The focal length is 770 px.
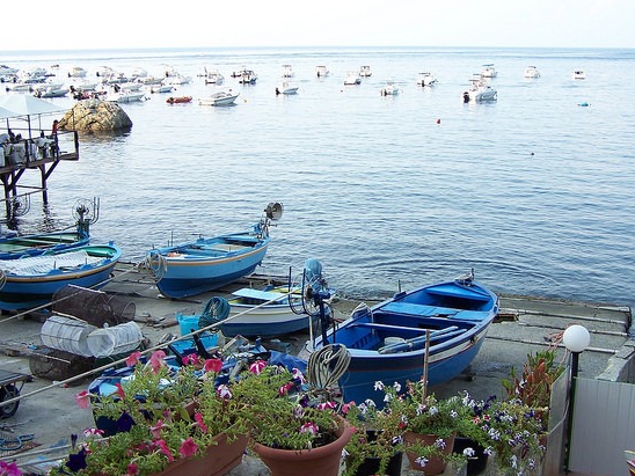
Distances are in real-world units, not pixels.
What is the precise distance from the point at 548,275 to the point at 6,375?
17.9m

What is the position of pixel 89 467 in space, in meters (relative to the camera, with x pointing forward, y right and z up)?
(3.19, -0.94, -0.95)

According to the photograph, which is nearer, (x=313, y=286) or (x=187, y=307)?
(x=313, y=286)

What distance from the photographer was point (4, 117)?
22.6 m

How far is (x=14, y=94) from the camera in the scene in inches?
1010

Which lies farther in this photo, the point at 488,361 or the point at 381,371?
the point at 488,361

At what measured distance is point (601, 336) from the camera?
48.9 feet

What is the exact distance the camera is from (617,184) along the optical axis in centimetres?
3793

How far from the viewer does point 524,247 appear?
89.4ft

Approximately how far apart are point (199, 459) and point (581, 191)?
3565 centimetres

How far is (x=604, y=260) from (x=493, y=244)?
3.90 m

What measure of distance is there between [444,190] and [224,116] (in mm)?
39757

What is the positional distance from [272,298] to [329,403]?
11010 mm

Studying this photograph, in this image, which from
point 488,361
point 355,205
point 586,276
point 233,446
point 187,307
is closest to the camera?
point 233,446

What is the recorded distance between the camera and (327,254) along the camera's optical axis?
2671 centimetres

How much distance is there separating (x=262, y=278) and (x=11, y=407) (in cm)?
908

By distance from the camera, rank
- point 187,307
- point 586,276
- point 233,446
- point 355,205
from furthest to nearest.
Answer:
point 355,205
point 586,276
point 187,307
point 233,446

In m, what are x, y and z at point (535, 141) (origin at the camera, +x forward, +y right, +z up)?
(52.45, 14.97, 6.59)

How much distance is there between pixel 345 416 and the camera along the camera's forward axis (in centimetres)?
525

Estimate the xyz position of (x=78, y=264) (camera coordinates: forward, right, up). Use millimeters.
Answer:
(17292, -5357, -597)

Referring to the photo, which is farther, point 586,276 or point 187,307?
point 586,276

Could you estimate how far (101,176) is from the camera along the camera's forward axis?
42315mm

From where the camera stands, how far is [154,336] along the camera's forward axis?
14.7 m
